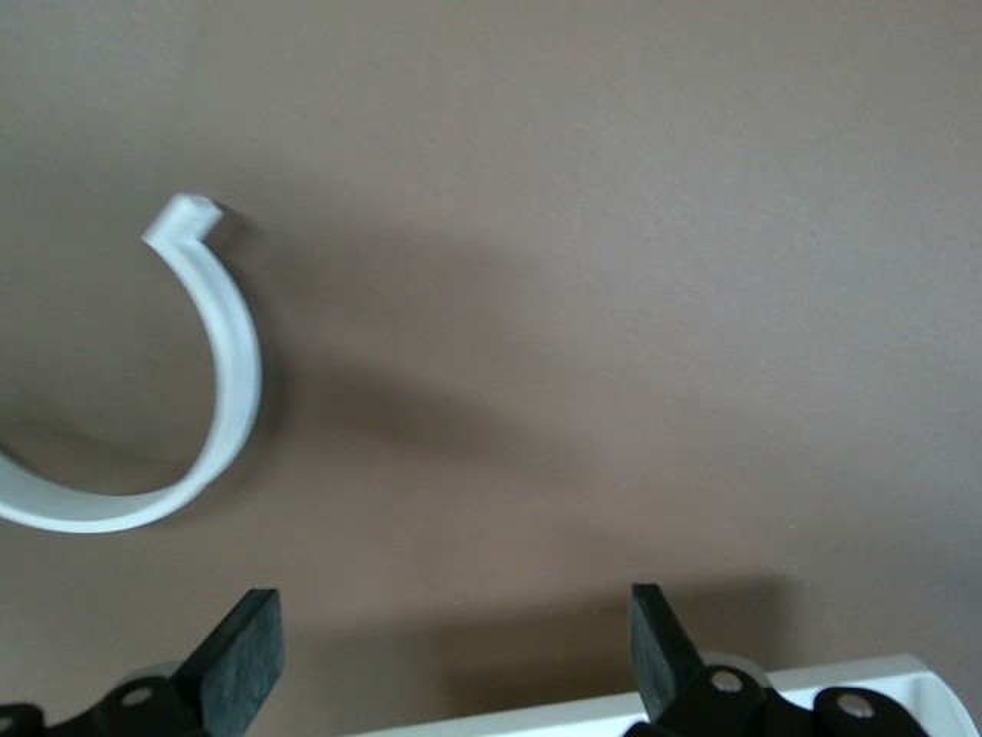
**Is the white curved hook right of the gripper or left of it?**
Left

**Still short of the white curved hook after the jaws advance 0.2 meters straight ahead? True or false?**
False

